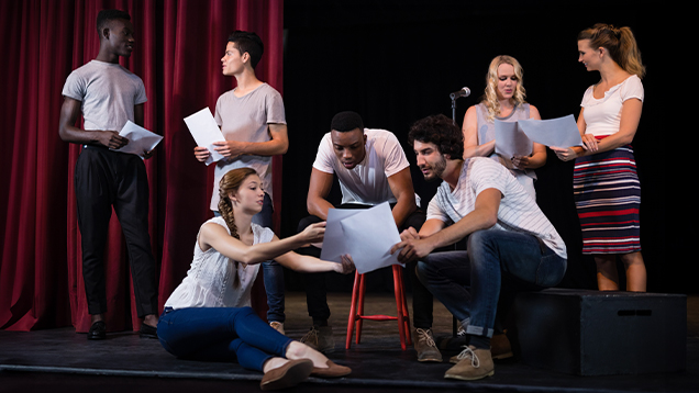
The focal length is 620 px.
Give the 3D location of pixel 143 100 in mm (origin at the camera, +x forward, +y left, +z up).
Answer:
(3281, 1099, 513)

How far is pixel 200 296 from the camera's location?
224 centimetres

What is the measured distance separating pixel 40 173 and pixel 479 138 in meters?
2.51

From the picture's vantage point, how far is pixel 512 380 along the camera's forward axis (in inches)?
76.1

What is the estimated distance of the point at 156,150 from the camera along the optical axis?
11.8 feet

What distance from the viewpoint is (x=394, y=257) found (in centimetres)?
221

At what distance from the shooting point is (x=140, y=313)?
3.02 m

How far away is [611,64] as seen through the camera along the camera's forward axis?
290 cm

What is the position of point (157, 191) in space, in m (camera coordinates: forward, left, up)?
(3.56, 1.11, 0.03)

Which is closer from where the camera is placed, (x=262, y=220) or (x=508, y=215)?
(x=508, y=215)

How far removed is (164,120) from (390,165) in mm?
1535

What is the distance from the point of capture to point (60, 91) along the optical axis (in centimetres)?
366

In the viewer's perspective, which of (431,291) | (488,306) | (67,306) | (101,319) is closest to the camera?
(488,306)

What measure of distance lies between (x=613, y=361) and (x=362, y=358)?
897 mm

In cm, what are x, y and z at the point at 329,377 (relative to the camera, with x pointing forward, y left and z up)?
(195, 6, -57)

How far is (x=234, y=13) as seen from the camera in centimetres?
359

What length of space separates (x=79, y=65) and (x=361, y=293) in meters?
2.23

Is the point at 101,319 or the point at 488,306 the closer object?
the point at 488,306

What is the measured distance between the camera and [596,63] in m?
2.92

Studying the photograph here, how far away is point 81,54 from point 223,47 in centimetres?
87

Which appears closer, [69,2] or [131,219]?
[131,219]

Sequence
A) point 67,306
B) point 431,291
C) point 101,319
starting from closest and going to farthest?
point 431,291 → point 101,319 → point 67,306

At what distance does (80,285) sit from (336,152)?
1.77 metres
